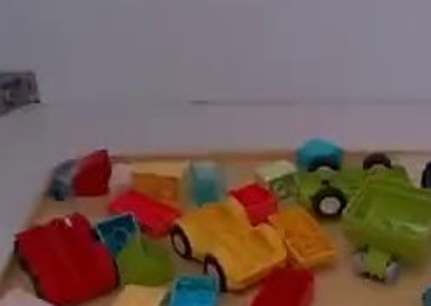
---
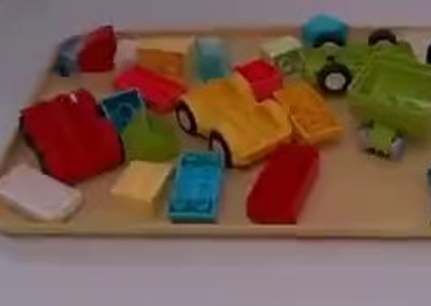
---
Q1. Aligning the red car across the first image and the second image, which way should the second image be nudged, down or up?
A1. down

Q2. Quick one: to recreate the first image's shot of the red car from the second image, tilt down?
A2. no

